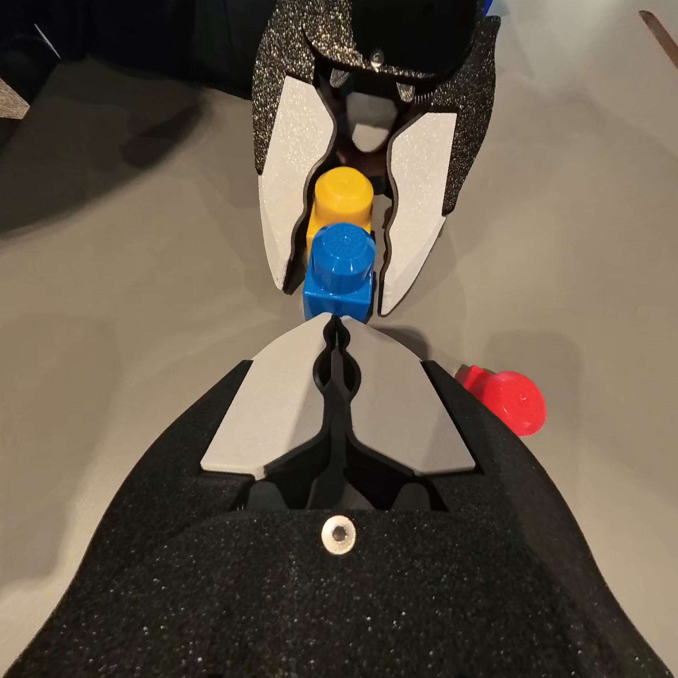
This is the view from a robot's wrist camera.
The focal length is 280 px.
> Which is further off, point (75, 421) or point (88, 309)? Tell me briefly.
The farther one is point (88, 309).
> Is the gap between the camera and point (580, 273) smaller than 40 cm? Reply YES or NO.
YES
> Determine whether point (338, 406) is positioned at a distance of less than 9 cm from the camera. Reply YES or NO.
NO
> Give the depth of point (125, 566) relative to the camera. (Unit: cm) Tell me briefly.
Its depth is about 4.8 cm.
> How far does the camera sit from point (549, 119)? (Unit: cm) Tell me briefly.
Roughly 25.0 cm from the viewpoint.
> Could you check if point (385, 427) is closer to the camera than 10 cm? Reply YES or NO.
YES
